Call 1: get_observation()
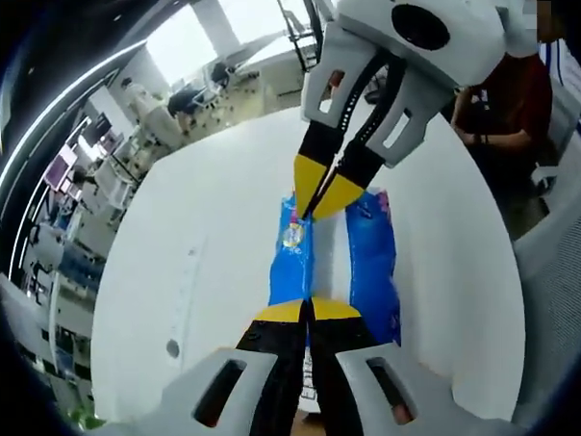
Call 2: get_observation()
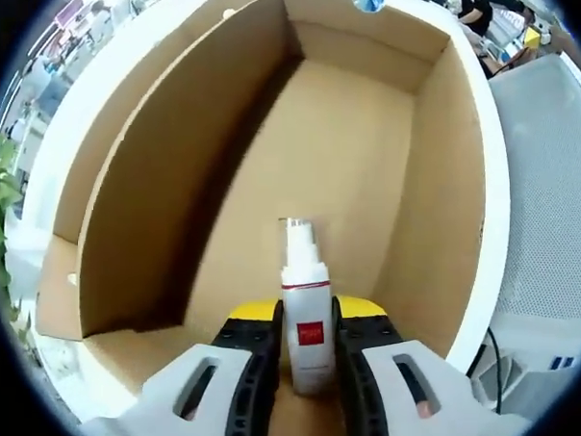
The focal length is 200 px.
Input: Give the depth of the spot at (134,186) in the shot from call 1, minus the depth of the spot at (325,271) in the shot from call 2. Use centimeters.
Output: 199.8 centimetres
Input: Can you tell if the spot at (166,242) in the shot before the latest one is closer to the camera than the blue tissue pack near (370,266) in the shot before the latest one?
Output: nope
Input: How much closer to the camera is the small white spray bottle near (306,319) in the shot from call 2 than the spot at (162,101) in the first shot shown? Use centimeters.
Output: 232.1 centimetres
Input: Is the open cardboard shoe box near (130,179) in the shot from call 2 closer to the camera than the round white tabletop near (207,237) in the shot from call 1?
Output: yep
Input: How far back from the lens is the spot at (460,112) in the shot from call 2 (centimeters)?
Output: 7.2 centimetres
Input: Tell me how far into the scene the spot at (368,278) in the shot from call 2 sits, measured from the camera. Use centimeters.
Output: 13.6 centimetres
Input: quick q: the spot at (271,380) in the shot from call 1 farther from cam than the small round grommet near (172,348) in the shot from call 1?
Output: nope
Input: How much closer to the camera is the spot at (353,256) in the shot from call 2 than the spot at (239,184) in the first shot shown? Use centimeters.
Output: 32.2 centimetres
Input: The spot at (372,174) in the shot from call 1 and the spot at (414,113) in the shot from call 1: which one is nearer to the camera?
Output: the spot at (414,113) in the shot from call 1
